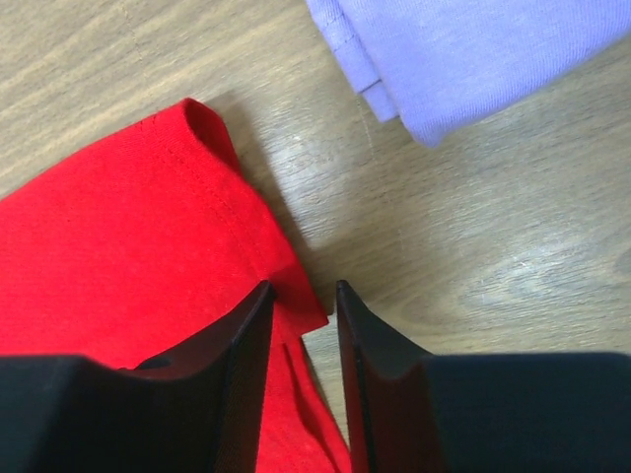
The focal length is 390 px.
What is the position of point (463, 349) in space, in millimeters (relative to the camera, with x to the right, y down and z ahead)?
(56, 42, 147)

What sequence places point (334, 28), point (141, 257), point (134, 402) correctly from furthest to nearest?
point (141, 257) → point (334, 28) → point (134, 402)

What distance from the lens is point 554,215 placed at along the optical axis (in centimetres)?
12.7

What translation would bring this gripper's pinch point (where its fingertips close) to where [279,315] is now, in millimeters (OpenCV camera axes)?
(-9, 11, 6)

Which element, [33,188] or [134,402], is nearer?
[134,402]

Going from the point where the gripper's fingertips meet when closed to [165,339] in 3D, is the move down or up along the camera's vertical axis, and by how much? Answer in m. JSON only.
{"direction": "down", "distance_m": 0.025}

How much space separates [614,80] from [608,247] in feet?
0.17

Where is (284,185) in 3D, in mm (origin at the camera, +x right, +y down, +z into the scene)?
(-13, -20, 145)

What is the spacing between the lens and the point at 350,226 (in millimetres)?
144

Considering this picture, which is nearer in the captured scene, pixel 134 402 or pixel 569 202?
pixel 134 402

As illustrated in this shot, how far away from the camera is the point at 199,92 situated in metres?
0.14

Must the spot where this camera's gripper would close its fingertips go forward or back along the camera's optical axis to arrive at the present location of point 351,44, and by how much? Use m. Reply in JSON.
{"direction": "back", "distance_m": 0.044}

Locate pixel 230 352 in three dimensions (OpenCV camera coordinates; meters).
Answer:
(-0.019, 0.024, 0.082)

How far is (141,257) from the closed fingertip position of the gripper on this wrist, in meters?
0.07

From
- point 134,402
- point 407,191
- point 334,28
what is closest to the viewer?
point 134,402

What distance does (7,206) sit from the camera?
158mm

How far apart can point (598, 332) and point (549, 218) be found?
0.05 m

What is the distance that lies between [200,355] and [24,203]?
0.13 metres

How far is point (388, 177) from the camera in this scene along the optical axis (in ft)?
0.45

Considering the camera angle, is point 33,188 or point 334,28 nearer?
point 334,28

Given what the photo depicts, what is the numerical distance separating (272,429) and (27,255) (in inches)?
5.30

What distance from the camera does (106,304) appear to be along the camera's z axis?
0.17 metres

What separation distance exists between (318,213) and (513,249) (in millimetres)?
69

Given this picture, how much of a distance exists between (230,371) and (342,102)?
0.312ft

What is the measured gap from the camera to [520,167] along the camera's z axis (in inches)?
4.93

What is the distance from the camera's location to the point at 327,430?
0.17m

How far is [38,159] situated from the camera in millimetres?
166
